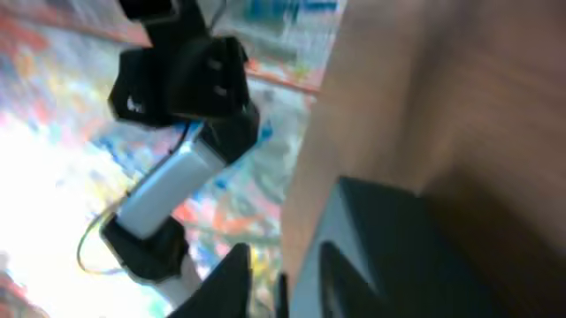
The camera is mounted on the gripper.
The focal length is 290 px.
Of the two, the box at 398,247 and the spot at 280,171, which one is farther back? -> The spot at 280,171 is further.
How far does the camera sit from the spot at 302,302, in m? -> Estimated at 0.268 meters.
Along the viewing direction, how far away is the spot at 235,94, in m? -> It's roughly 0.245 meters from the lens.
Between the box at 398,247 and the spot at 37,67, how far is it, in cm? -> Estimated: 155.3 centimeters.
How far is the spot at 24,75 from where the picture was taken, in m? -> It's roughly 1.205 meters from the lens.
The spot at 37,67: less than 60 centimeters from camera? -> no
